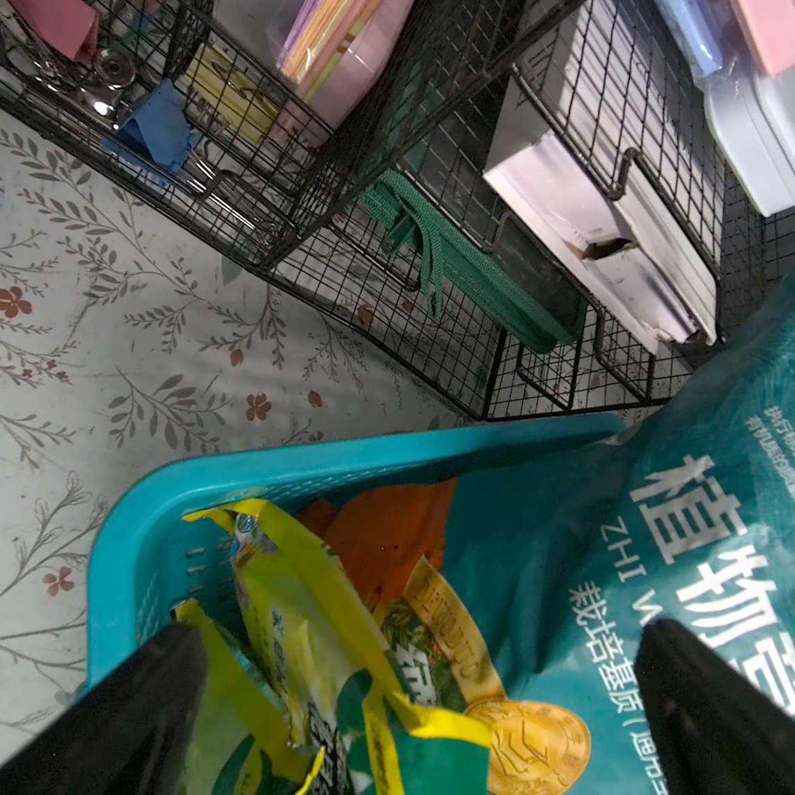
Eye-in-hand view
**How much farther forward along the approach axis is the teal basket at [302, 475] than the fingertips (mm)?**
95 mm

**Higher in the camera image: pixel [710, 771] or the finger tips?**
the finger tips

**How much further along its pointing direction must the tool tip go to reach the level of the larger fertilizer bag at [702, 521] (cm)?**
6.1 cm

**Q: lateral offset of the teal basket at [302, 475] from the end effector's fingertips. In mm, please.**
47 mm left

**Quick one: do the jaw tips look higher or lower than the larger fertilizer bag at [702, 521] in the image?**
lower

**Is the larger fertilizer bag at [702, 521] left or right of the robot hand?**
right

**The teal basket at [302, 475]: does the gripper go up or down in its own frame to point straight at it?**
down

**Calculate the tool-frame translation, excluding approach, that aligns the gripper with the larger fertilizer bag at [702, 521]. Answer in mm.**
100 mm right, then 25 mm down

